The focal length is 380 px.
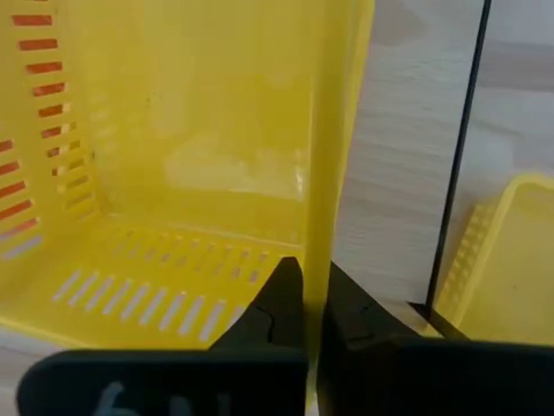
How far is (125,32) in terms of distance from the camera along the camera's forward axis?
173 mm

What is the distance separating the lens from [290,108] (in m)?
0.17

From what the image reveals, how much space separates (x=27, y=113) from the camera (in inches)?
6.25

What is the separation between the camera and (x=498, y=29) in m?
0.21

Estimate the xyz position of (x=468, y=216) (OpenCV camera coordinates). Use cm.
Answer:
(11.3, 0.5, 22.4)

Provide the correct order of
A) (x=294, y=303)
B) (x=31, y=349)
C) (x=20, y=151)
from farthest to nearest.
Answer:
(x=31, y=349), (x=20, y=151), (x=294, y=303)

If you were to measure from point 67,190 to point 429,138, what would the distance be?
201 millimetres

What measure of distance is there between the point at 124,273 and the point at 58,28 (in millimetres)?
121

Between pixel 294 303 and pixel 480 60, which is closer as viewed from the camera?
pixel 294 303

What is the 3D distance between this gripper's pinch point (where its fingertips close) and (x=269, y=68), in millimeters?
99

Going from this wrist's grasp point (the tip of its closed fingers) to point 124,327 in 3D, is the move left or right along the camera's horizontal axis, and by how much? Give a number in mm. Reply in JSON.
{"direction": "left", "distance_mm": 67}

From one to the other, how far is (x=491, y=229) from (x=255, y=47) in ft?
0.55

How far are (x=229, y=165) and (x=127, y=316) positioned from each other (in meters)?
0.08

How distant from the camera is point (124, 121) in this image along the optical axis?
18.8 centimetres

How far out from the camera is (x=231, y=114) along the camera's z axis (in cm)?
17.7

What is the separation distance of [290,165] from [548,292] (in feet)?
0.57

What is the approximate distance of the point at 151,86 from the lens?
0.588 ft

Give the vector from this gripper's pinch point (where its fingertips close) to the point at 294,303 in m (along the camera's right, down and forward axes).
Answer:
(-0.002, 0.000, -0.035)

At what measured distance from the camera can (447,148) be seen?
0.22 m

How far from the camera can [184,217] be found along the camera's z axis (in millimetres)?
198

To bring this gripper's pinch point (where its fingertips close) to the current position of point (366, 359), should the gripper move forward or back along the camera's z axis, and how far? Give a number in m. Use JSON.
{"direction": "back", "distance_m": 0.054}

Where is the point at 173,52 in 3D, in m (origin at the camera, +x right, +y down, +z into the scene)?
(-0.049, -0.073, 0.172)

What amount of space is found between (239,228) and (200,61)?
0.272 ft

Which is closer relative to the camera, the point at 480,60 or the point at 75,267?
the point at 75,267

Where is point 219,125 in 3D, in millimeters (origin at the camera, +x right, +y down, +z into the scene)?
(-28, -40, 179)

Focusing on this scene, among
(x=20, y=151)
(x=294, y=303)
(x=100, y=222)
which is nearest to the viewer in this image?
(x=294, y=303)

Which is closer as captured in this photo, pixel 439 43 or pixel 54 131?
pixel 54 131
